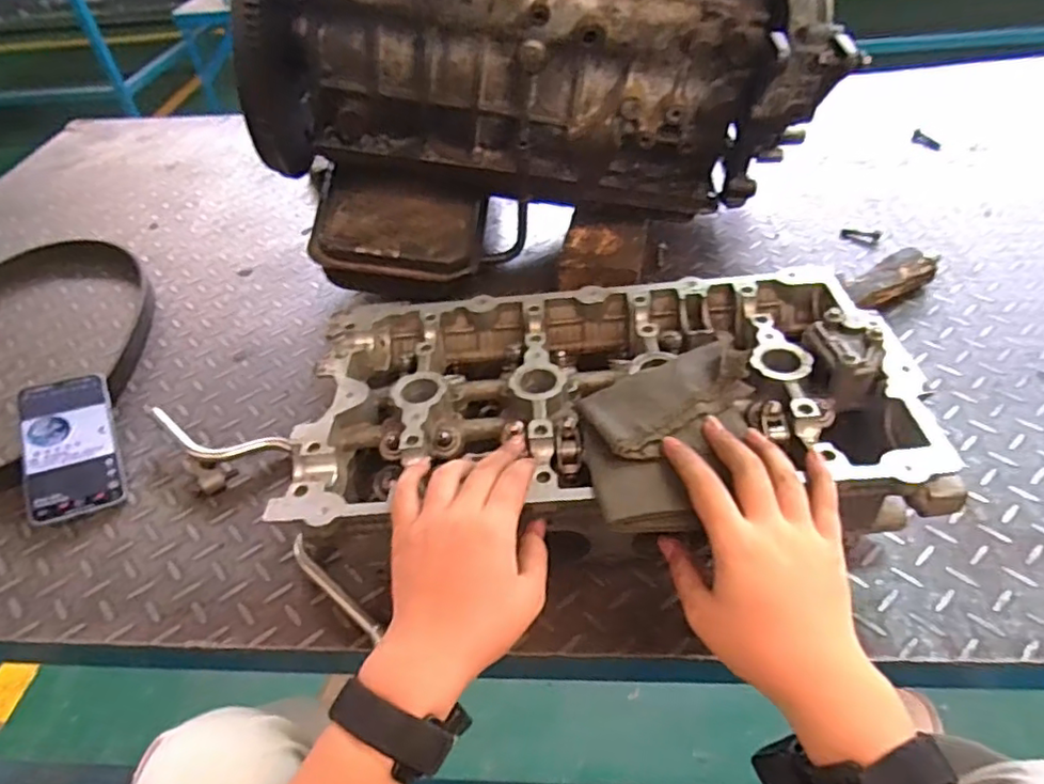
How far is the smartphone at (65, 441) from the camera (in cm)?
64.4
